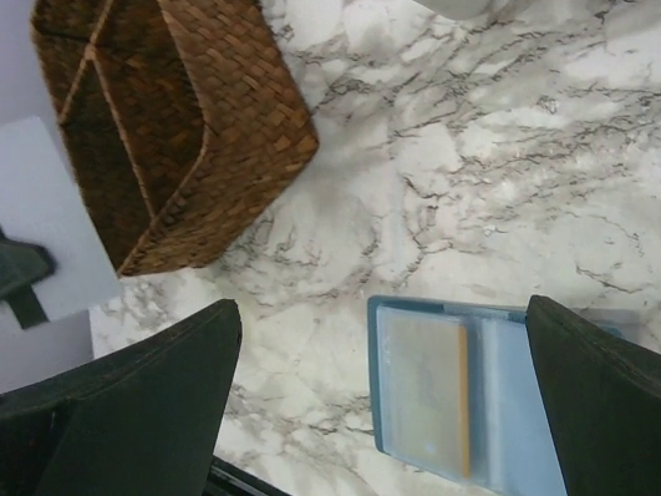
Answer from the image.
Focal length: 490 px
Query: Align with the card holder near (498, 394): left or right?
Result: I'm going with right.
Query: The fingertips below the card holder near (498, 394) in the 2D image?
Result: No.
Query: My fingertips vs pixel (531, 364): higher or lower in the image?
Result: In the image, the fingertips appear higher than pixel (531, 364).
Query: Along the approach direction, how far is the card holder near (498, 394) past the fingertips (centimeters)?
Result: 2.3 centimeters or so.
